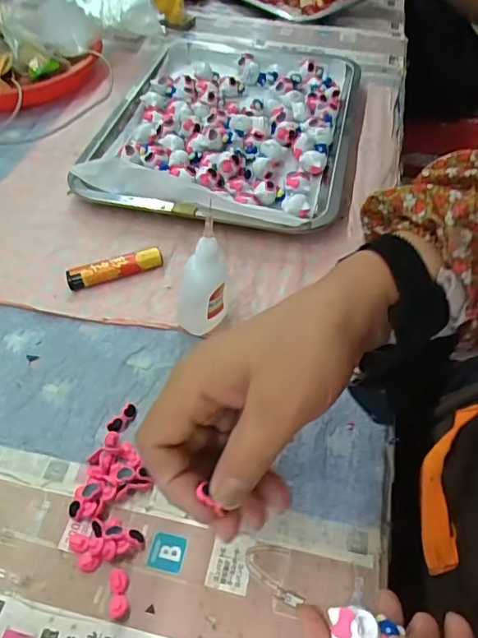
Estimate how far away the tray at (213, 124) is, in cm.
54.1
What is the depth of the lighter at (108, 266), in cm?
42.7
